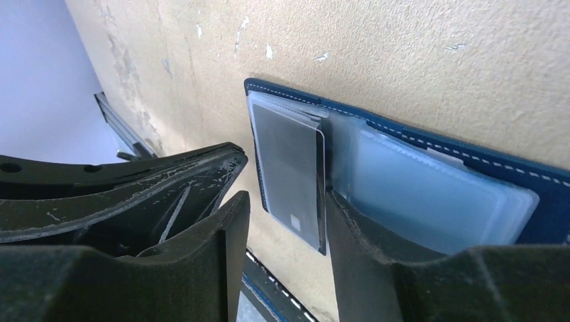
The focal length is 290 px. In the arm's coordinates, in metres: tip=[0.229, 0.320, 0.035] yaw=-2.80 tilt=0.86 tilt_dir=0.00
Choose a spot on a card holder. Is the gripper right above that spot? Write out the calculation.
Card holder: pixel (554, 208)
Spot straight below the gripper: (306, 183)
Gap right in the picture: about 0.091 m
Gap up in the picture: about 0.043 m, ignoring height (the point only appears below the landing spot because of the viewpoint)
Picture right, in the arm's axes = (cos(yaw), sin(yaw)) = (cos(-2.80), sin(-2.80)) = (-0.942, -0.335)
Picture up, in the arm's axes = (-sin(yaw), cos(yaw)) = (0.335, -0.942)
Move = gap right * picture right + gap up * picture up = 0.091 * (-0.942, -0.335) + 0.043 * (0.335, -0.942) = (-0.071, -0.071) m
New position = tip + move = (0.229, 0.320) + (-0.071, -0.071) = (0.158, 0.249) m
Distance to move = sqrt((-0.071)^2 + (-0.071)^2) = 0.100 m
Lined up (within 0.02 m)? 0.100 >= 0.02, so no
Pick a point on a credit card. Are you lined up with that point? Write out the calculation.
Credit card: pixel (285, 148)
Spot straight below the gripper: (306, 183)
Gap right in the picture: about -0.016 m
Gap up in the picture: about 0.015 m
Picture right, in the arm's axes = (cos(yaw), sin(yaw)) = (cos(-2.80), sin(-2.80)) = (-0.942, -0.335)
Picture up, in the arm's axes = (-sin(yaw), cos(yaw)) = (0.335, -0.942)
Move = gap right * picture right + gap up * picture up = -0.016 * (-0.942, -0.335) + 0.015 * (0.335, -0.942) = (0.020, -0.009) m
New position = tip + move = (0.229, 0.320) + (0.020, -0.009) = (0.249, 0.311) m
Distance to move = sqrt(0.020^2 + (-0.009)^2) = 0.022 m
Lined up (within 0.02 m)? 0.022 >= 0.02, so no
